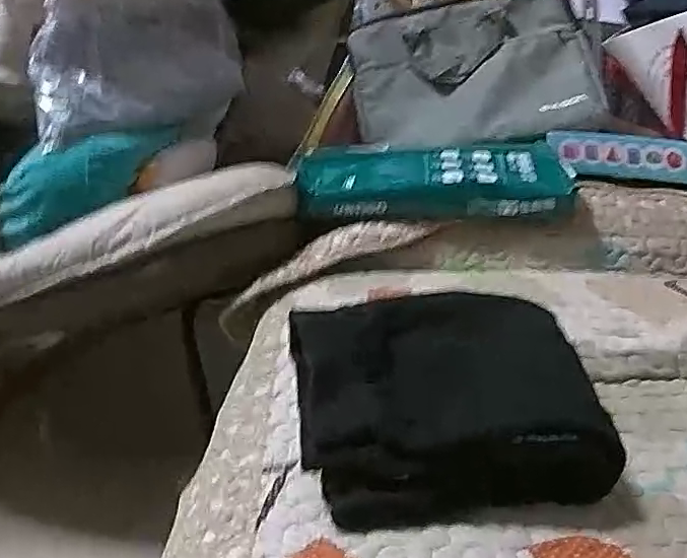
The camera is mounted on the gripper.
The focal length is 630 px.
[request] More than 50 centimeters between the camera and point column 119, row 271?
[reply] Yes
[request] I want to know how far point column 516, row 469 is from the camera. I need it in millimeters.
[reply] About 333 millimeters
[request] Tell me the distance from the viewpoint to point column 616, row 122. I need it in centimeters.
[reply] About 84.4 centimeters
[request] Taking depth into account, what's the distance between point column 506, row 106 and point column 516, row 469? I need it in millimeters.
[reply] About 710 millimeters
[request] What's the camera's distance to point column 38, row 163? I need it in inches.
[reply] About 28.0 inches
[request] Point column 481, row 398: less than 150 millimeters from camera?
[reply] No
